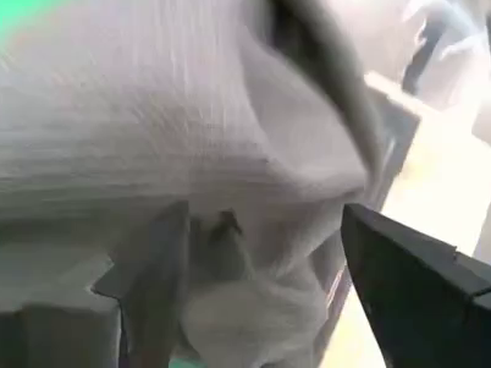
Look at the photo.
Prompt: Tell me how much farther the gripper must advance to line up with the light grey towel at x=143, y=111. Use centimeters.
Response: Depth-wise, along the approach, the light grey towel at x=143, y=111 lies in front of the fingers by 3.3 cm.

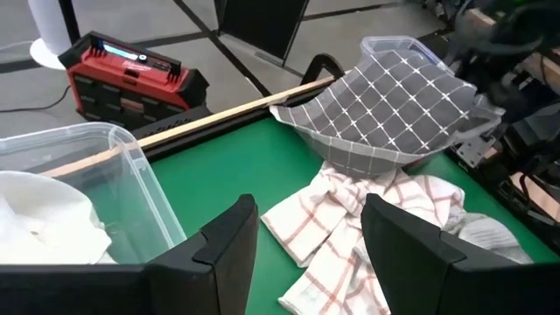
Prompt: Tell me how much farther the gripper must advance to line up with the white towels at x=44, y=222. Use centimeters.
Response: Depth-wise, along the approach, the white towels at x=44, y=222 lies in front of the fingers by 10.0 cm.

